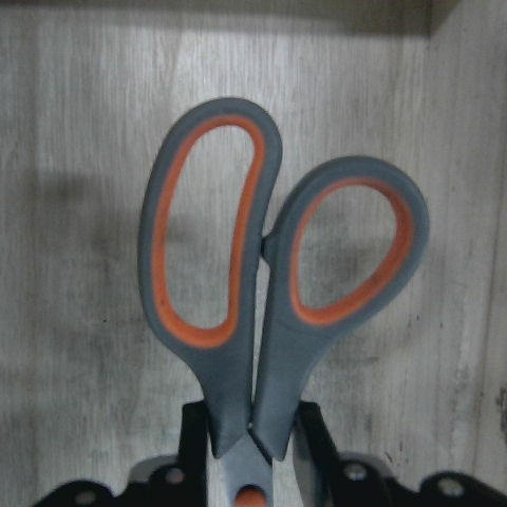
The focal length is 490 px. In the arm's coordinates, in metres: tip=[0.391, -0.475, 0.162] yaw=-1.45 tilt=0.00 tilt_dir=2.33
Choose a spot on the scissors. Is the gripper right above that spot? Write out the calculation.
Scissors: at (249, 430)
Going straight down, the gripper lands at: (249, 431)
Gap right in the image ≈ -0.001 m
Gap up in the image ≈ 0.006 m
Image right, in the arm's axes = (cos(yaw), sin(yaw)) = (cos(-1.45), sin(-1.45)) = (0.121, -0.993)
Image up, in the arm's axes = (-sin(yaw), cos(yaw)) = (0.993, 0.121)
Move = gap right · image right + gap up · image up = -0.001 · (0.121, -0.993) + 0.006 · (0.993, 0.121) = (0.006, 0.002) m
Target = tip + move = (0.391, -0.475) + (0.006, 0.002) = (0.397, -0.473) m
Distance to move = √(0.006² + 0.002²) = 0.006 m
Lined up (within 0.02 m)? 0.006 < 0.02, so yes
